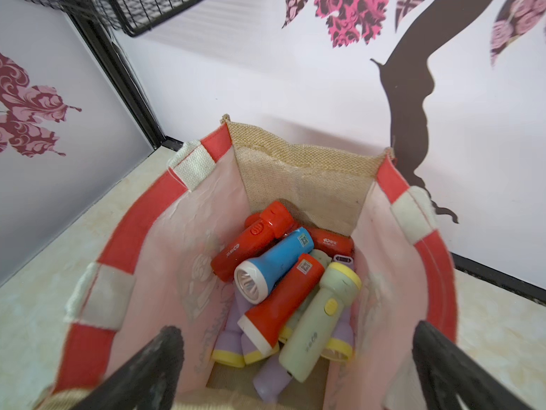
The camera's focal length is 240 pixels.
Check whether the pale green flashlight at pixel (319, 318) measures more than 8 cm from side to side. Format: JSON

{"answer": false}

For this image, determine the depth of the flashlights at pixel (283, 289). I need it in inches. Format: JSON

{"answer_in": 11.3}

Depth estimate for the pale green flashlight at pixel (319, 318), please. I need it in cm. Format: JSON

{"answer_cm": 25.8}

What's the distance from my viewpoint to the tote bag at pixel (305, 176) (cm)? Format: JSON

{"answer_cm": 26.6}

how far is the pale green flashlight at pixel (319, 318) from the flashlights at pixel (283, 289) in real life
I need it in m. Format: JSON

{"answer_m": 0.053}

